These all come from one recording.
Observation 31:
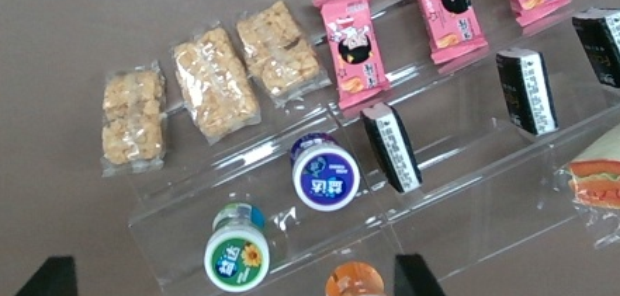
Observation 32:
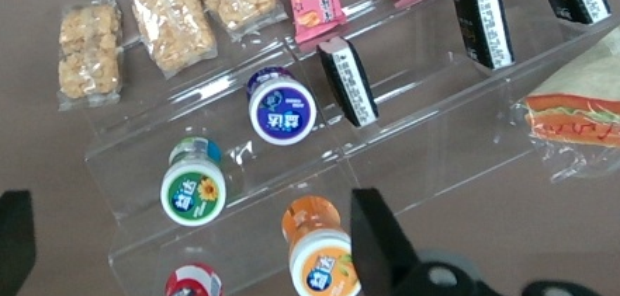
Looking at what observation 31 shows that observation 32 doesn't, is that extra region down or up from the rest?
up
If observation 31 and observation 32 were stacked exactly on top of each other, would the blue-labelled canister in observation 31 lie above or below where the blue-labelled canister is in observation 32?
below
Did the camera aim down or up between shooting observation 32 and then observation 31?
up
